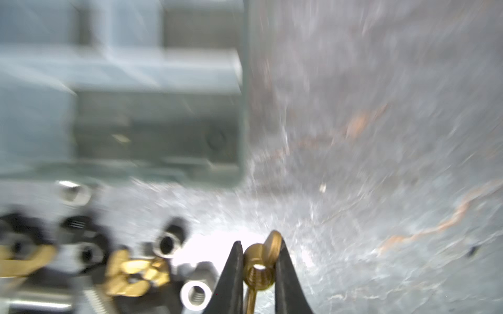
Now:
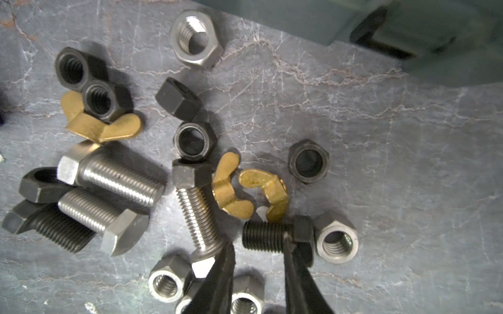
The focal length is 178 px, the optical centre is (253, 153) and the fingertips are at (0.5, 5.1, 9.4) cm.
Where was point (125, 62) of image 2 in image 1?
[39, 211]
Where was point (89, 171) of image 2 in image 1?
[18, 300]
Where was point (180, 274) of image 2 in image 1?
out of view
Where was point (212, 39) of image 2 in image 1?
[87, 190]
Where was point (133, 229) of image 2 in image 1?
out of view
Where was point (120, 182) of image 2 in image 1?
[42, 300]
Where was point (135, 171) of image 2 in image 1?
[54, 286]
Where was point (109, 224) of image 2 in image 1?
out of view
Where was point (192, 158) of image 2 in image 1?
[92, 266]
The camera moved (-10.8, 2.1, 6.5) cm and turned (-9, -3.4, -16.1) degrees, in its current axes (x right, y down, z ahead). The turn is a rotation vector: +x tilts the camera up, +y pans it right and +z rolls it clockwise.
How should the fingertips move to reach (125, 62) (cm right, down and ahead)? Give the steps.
In image 1: (39, 211)
Lens distortion: small
Corrected for the turn = (39, 211) rotated by (9, 3.4, 16.1) degrees = (62, 124)
Shift in x = 62 - 125 = -63 px
Pixels from centre = 62 - 253 = -191 px
Depth = (focal length * move right - pixels from centre * move ahead) / shift = (178 * (-10.8) - (-191) * 6.5) / (-63) = (-1922.4 - (-1241.5)) / (-63) = -680.9 / (-63) = 10.8 cm
Right of the camera ~ -7.9 cm
Down from the camera ~ -5.2 cm
From the fingertips = (right, down, depth) - fingertips = (-7.9, -5.2, 10.8) - (0.5, 5.1, 9.4) = (-8.4, -10.3, 1.4) cm
Between the fingers? no
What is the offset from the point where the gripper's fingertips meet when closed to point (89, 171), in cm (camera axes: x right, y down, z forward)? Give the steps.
In image 1: (18, 300)
Lens distortion: small
Corrected for the turn = (18, 300) rotated by (9, 3.4, 16.1) degrees = (38, 194)
Shift in x = 38 - 89 = -51 px
Pixels from centre = 38 - 253 = -215 px
Depth = (focal length * move right - pixels from centre * move ahead) / shift = (178 * (-10.8) - (-215) * 6.5) / (-51) = (-1922.4 - (-1397.5)) / (-51) = -524.9 / (-51) = 10.3 cm
Right of the camera = (x - centre x) * depth / focal length = (89 - 253) * 10.3 / 178 = -9.5 cm
Down from the camera = (y - centre y) * depth / focal length = (171 - 153) * 10.3 / 178 = 1.0 cm
From the fingertips = (right, down, depth) - fingertips = (-9.5, 1.0, 10.3) - (0.5, 5.1, 9.4) = (-10.0, -4.1, 0.9) cm
Between the fingers? no
